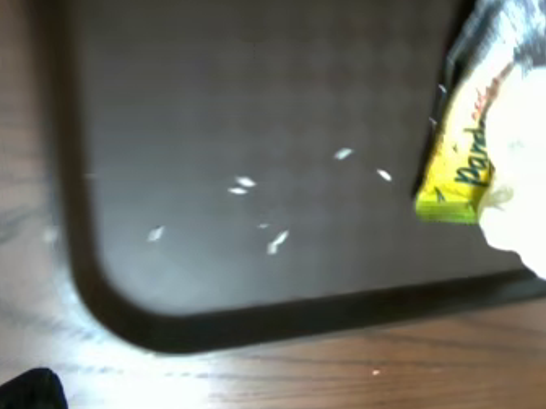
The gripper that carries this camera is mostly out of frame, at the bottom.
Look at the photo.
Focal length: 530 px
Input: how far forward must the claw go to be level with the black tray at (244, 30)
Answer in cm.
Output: 14.2
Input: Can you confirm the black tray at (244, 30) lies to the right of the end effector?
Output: no
